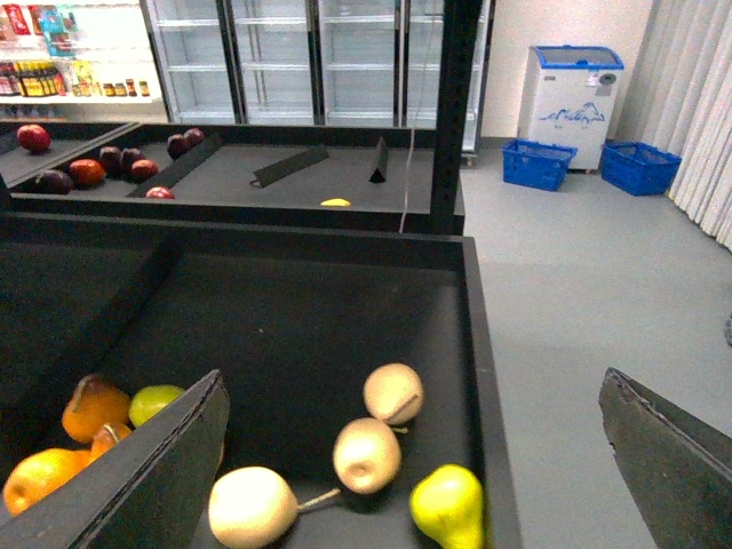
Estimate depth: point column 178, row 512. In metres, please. 0.081 m
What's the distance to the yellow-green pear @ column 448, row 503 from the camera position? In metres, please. 0.435 m
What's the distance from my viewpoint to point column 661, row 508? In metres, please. 0.082 m
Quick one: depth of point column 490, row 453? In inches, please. 19.3 in
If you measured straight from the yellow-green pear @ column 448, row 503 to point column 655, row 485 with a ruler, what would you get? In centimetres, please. 39.6 cm
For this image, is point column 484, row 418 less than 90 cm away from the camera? yes
